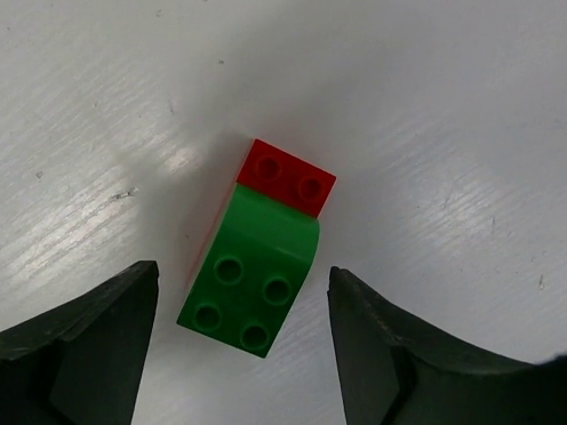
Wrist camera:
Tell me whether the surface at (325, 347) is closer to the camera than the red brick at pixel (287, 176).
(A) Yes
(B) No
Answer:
(B)
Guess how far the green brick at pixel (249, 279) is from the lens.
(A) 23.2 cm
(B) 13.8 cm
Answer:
(B)
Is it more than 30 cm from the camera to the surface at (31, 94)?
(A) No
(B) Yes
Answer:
(A)
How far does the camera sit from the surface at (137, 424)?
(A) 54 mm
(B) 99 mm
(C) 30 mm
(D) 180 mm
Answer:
(D)
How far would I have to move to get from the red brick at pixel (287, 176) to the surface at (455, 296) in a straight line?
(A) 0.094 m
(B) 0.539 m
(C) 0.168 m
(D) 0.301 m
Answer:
(A)
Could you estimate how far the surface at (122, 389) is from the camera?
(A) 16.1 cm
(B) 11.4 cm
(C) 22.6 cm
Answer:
(B)
